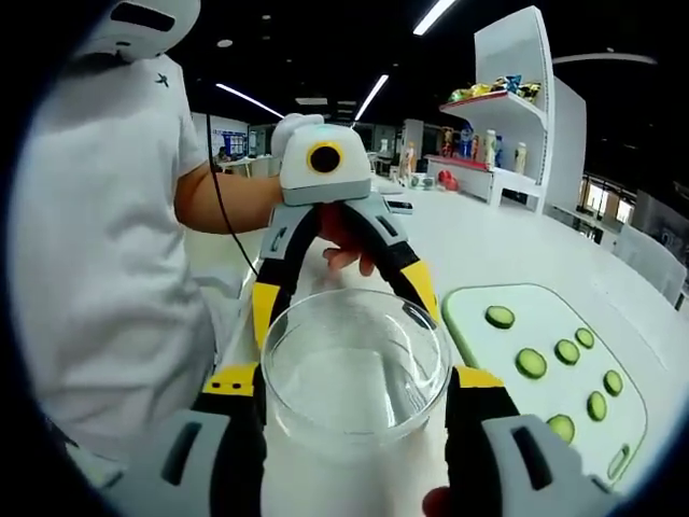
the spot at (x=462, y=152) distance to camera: 101 centimeters.
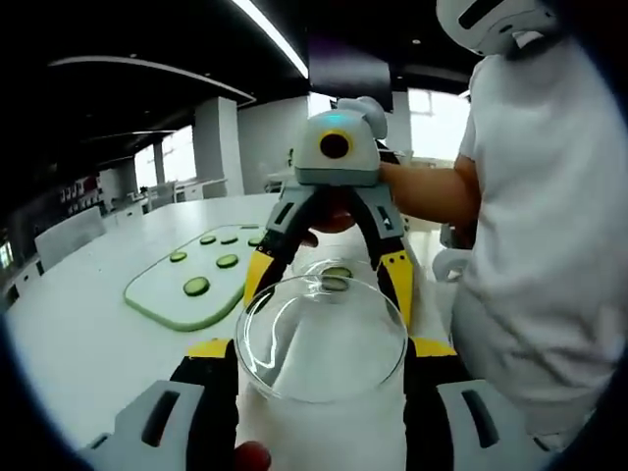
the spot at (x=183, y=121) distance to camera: 398 centimeters.
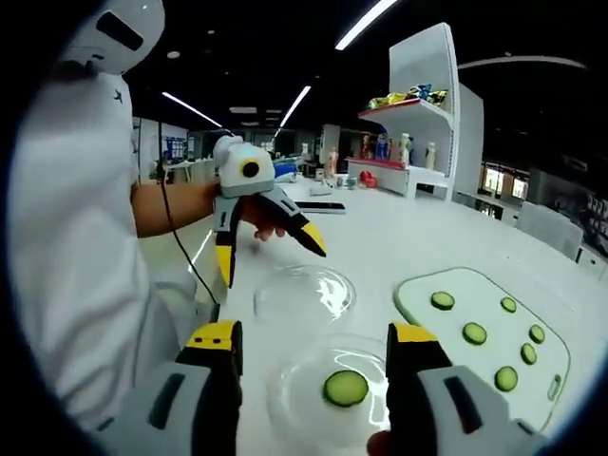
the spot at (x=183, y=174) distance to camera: 469 centimeters.
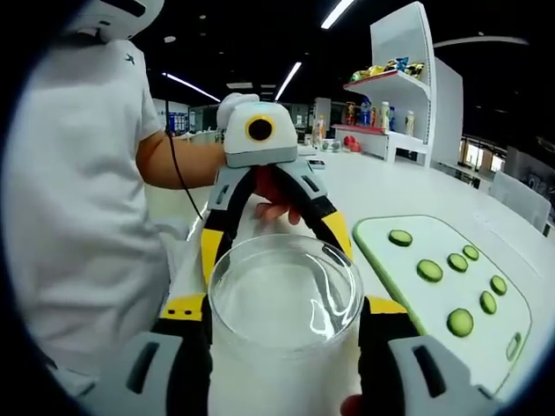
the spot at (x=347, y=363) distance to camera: 8 centimeters.
